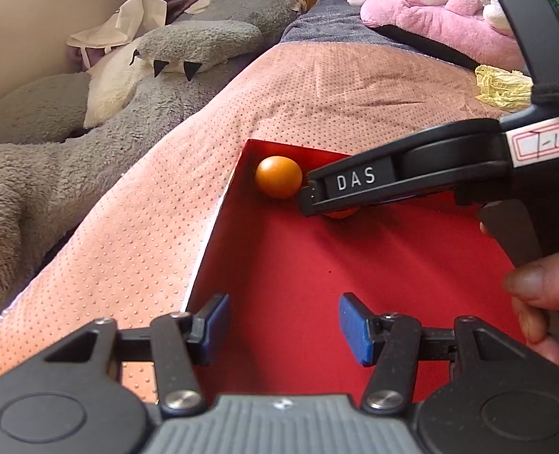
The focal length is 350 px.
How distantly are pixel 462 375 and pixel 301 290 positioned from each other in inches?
5.59

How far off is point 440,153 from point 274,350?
126 millimetres

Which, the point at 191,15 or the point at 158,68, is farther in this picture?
the point at 191,15

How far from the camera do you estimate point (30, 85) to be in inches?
27.68

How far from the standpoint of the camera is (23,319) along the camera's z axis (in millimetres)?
178

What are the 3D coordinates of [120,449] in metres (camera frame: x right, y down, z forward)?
(-0.027, 0.038, 0.045)

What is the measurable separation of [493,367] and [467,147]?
0.07 meters

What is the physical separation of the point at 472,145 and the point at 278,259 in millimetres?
141

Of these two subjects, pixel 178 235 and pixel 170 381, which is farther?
pixel 178 235

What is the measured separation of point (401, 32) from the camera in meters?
0.56

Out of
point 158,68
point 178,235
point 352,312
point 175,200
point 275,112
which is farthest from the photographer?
point 158,68

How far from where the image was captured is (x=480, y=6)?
0.49 meters

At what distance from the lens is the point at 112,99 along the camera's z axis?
0.74 metres

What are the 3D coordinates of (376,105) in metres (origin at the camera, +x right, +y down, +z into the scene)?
(0.115, -0.143, 0.380)

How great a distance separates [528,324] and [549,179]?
66 mm

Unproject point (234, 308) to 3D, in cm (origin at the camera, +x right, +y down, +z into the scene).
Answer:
(-2.5, 4.5, 18.6)

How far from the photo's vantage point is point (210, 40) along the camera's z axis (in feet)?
2.35

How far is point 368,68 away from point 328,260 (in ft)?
1.14

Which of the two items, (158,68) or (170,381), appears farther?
(158,68)

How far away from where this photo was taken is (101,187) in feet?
1.95

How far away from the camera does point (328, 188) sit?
0.498 ft

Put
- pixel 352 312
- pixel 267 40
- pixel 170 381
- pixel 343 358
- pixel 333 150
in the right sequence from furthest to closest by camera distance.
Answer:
pixel 267 40
pixel 333 150
pixel 343 358
pixel 352 312
pixel 170 381

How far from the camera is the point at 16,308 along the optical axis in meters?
0.19
